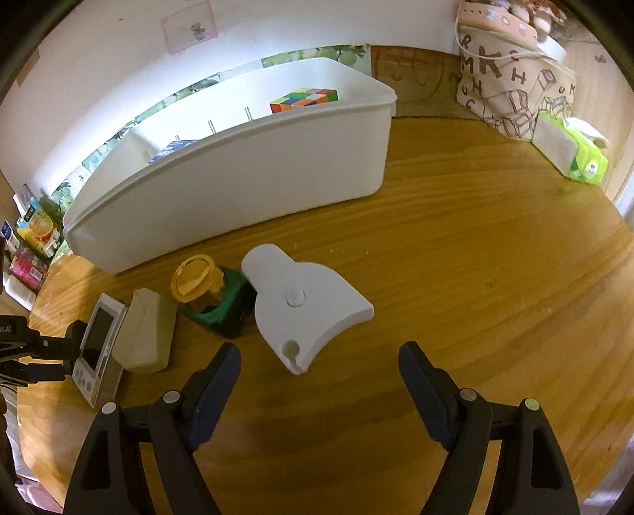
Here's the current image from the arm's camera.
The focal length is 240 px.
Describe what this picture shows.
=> A wide-angle view over a wooden table with a long white bin, a few small objects in front of it, a patterned bag and tissues at the back, and black gripper fingers in the foreground.
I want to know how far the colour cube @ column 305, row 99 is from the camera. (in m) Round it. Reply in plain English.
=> From where the picture was taken, the colour cube @ column 305, row 99 is about 0.20 m away.
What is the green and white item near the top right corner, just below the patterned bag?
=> A pack of tissues
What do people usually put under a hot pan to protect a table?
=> A trivet or heatproof mat
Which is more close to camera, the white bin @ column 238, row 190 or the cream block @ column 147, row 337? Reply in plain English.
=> Comparing the white bin @ column 238, row 190 with the cream block @ column 147, row 337, the nearer to the camera is the cream block.
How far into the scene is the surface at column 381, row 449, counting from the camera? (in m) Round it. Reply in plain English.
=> The camera is separated from the surface at column 381, row 449 by 0.10 m.
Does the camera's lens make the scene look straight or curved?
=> Curved, like a fisheye lens
